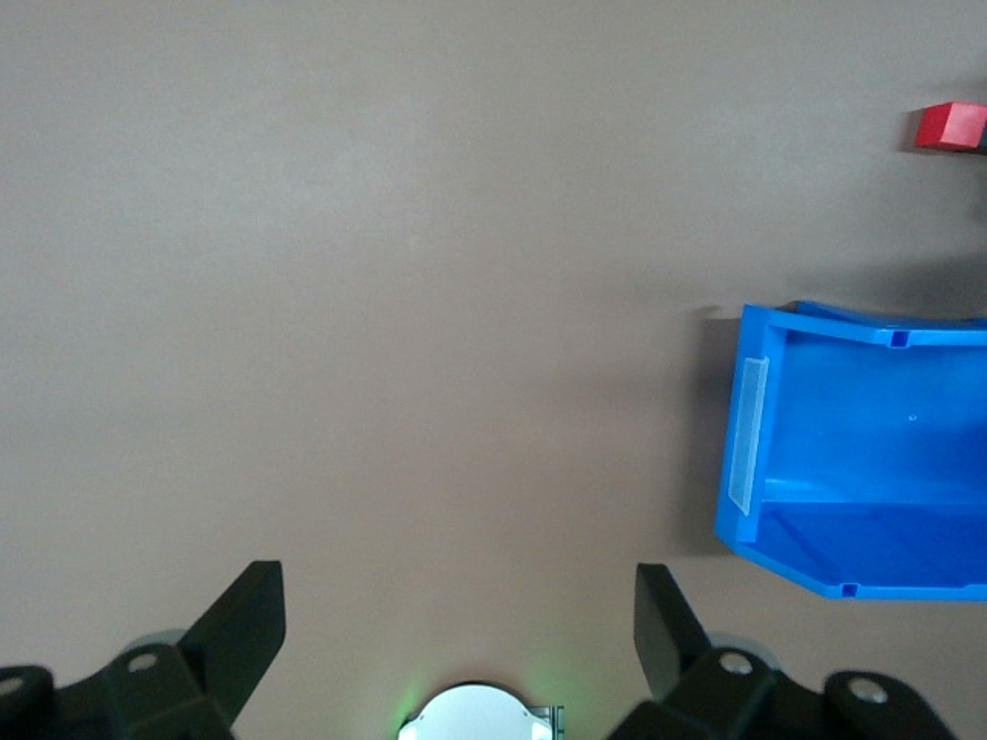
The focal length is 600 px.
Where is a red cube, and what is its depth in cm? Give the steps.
Pixel: (952, 127)
Endpoints: (949, 151), (952, 102)
Size in the image = sqrt((952 - 949)**2 + (151 - 102)**2) = 49 px
Physical size ~ 4.4 cm
Distance from the camera = focal length * physical size / size in the image = 600 * 4.4 / 49 = 53.9 cm
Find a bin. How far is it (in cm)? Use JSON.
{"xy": [741, 440], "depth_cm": 57.8}
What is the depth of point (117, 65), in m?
0.548
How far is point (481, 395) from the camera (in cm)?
61.9
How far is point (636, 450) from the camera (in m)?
0.632
